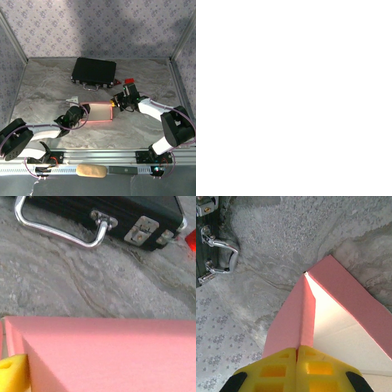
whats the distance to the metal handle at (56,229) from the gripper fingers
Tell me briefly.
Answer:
The distance from the fingertips to the metal handle at (56,229) is 0.18 m.
